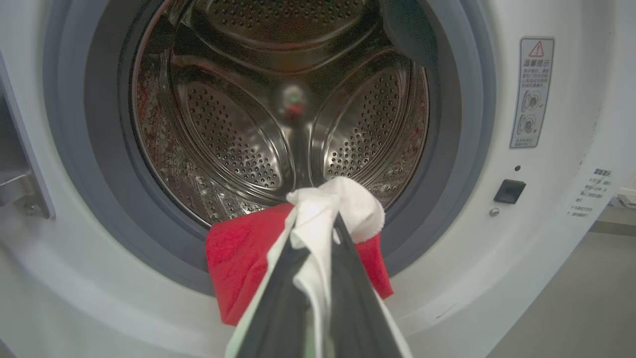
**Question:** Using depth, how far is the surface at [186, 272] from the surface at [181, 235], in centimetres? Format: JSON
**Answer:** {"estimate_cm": 4.0}

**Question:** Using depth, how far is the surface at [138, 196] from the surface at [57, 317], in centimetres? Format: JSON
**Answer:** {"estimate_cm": 15.8}

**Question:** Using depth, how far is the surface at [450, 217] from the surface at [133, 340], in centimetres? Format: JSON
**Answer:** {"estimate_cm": 35.4}

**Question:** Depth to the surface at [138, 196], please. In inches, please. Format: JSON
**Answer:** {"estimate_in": 9.1}

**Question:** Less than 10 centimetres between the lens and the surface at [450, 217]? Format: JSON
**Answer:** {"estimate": false}

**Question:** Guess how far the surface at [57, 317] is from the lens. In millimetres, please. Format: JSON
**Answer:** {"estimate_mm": 232}

